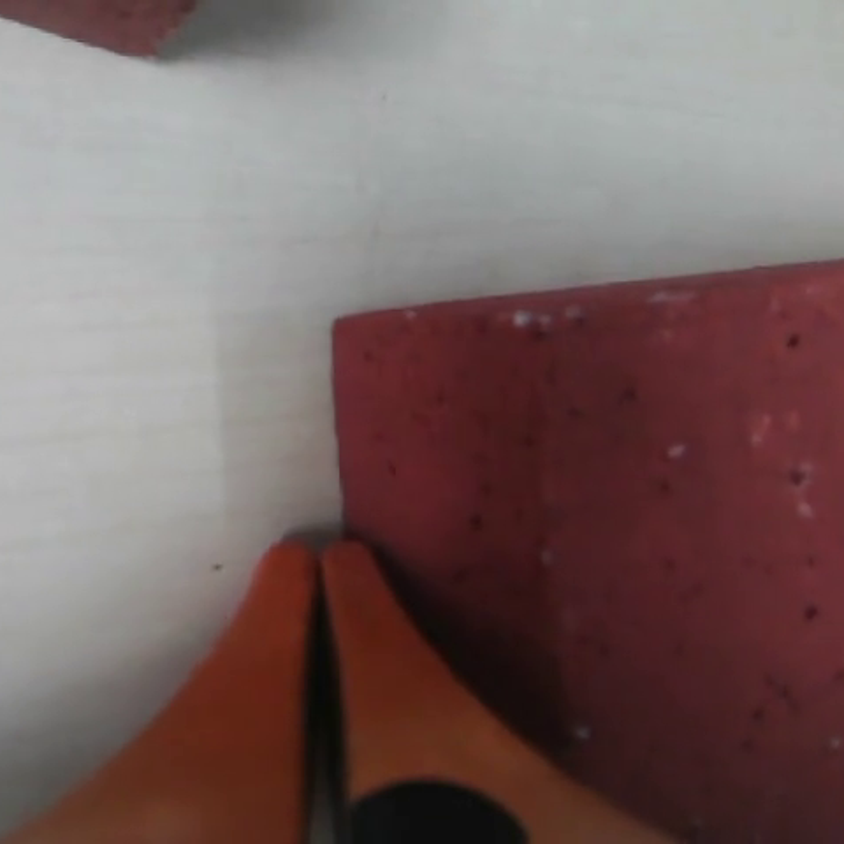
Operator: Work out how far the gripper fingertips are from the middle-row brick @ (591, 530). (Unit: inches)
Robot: 1.9 inches
